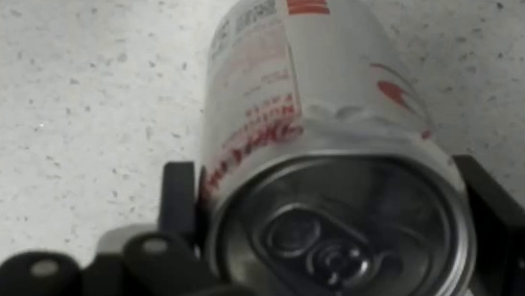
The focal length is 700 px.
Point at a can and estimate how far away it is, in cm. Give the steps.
Pixel: (335, 206)
Opposite edges: (207, 231), (429, 116)
Size in pixels = √((429 - 207)² + (231 - 116)²) = 250 px
Actual size ≈ 5.4 cm
Depth = focal length · actual size / size in pixels = 700 · 5.4 / 250 = 15.1 cm
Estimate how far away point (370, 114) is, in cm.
14.5
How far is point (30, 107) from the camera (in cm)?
25.4
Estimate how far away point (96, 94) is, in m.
0.249
